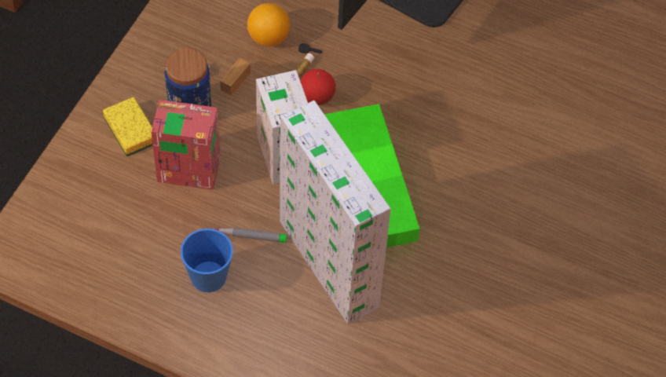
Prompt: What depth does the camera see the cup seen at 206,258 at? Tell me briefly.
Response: About 2.49 metres from the camera.

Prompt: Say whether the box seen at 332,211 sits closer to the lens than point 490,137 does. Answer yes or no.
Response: Yes

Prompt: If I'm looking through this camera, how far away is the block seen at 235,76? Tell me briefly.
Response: 2.66 metres.

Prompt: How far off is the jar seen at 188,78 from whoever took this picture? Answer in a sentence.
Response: Its depth is about 2.53 metres.

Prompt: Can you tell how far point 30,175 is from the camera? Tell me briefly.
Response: Approximately 2.57 metres.

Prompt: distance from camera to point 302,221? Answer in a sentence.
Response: The depth is 2.42 metres.

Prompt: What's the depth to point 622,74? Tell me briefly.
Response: Somewhere near 2.72 metres.

